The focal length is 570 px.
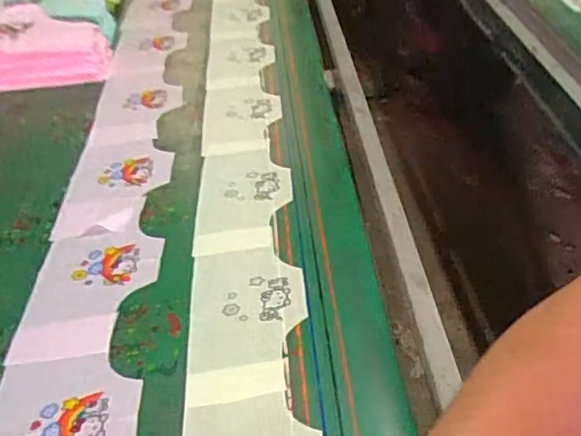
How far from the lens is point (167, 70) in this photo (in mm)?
1283

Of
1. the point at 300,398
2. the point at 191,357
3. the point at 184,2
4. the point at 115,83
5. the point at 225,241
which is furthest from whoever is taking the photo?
the point at 184,2

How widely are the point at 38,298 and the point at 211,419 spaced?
11.45 inches

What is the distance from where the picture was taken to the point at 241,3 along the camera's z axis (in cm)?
156.2

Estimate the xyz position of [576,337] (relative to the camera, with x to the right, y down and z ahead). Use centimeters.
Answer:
(17.9, 7.4, 32.8)

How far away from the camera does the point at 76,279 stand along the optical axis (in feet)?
2.592

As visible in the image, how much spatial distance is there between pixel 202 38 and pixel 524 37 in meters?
0.714

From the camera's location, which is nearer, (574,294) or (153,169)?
(574,294)

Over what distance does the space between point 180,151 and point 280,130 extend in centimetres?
17.0

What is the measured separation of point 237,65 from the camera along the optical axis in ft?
4.136

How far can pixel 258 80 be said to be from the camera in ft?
3.928

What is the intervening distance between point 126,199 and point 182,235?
0.421ft

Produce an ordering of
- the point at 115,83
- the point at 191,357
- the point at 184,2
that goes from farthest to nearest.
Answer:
the point at 184,2
the point at 115,83
the point at 191,357

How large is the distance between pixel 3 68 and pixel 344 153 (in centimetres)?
68.1

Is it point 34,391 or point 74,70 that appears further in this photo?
point 74,70

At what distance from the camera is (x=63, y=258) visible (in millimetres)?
803

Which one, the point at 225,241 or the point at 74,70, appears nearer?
the point at 225,241

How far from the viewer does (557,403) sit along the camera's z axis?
31.7 centimetres

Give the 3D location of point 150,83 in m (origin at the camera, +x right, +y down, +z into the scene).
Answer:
(-0.259, -0.251, 1.251)

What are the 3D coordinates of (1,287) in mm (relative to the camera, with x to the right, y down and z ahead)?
(-354, 95, 802)

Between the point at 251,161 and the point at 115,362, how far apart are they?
0.402 m

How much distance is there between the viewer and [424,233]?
2151 mm

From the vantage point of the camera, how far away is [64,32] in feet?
4.331
